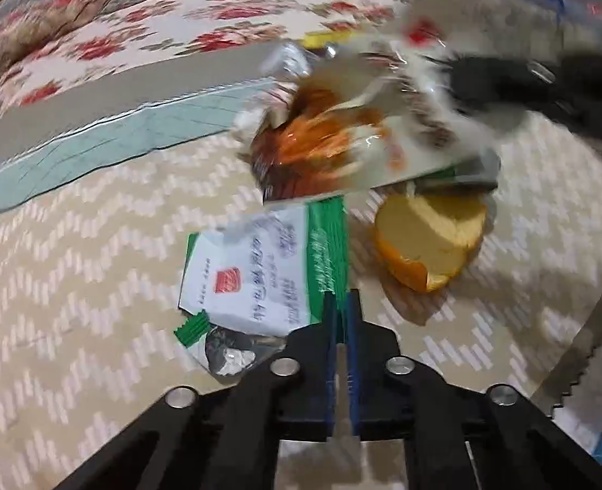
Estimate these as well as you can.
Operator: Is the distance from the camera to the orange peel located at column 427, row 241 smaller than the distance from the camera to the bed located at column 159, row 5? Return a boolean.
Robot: true
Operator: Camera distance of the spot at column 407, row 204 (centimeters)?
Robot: 17 cm
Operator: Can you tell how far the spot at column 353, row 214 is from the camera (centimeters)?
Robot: 20 cm
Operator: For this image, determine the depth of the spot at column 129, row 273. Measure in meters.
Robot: 0.17 m
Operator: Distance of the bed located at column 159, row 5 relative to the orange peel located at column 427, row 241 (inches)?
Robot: 49 in
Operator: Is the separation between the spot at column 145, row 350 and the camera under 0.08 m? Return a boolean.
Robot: false
